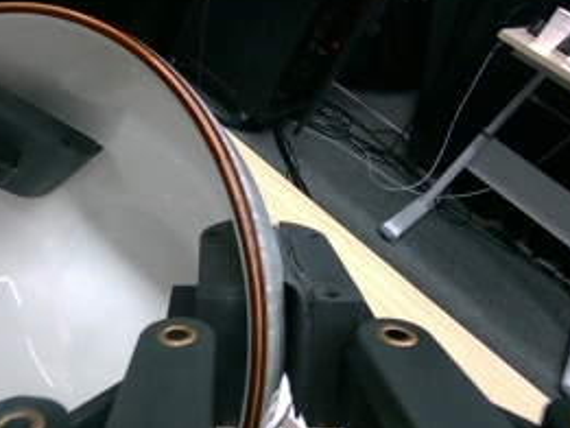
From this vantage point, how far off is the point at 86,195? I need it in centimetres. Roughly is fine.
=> 12
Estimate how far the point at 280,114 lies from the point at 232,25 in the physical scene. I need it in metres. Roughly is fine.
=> 0.38
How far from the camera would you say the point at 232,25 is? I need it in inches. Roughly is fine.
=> 64
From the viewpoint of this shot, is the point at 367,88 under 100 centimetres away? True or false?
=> False
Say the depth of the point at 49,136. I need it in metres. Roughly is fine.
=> 0.09
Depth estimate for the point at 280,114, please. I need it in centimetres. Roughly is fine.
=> 185
